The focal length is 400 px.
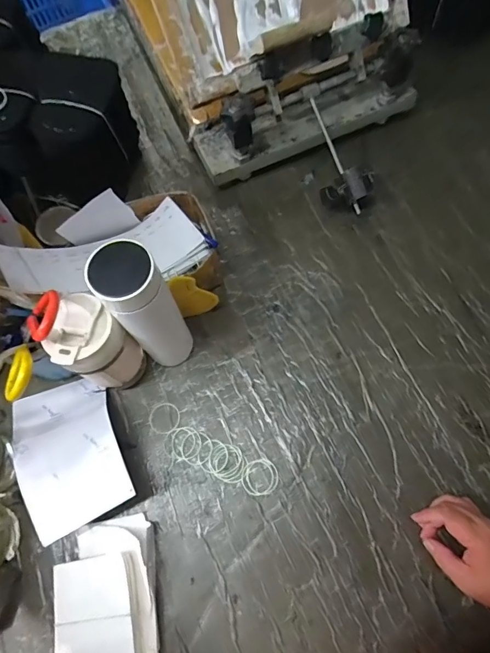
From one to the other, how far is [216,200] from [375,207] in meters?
0.263

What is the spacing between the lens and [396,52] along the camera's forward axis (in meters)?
0.557

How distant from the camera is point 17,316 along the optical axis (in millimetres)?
512

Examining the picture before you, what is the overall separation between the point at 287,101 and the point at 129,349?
427mm

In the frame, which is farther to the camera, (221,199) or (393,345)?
(221,199)

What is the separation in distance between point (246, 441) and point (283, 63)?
508 mm

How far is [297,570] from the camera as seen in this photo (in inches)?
18.65

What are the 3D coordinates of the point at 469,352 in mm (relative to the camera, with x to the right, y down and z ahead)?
(311, 36, 555)

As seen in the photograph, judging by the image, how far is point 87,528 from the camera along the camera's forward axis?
492mm

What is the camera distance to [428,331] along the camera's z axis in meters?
0.571

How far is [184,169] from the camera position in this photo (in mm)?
682

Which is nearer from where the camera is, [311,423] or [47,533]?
[47,533]

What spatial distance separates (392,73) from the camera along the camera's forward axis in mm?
584

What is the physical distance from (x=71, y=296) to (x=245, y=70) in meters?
0.386

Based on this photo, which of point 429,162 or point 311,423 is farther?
point 429,162

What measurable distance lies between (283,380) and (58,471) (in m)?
0.299

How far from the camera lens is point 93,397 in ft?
1.782

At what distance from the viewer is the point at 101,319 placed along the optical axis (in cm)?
43.6

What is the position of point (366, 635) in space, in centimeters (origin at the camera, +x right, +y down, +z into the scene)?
(13.5, 34.4, 44.5)

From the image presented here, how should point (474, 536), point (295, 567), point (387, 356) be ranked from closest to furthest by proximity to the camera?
1. point (474, 536)
2. point (295, 567)
3. point (387, 356)

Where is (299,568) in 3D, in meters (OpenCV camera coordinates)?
(0.065, 0.287, 0.475)

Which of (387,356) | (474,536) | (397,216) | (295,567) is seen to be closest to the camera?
(474,536)

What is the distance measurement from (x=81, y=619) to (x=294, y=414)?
33.4 cm
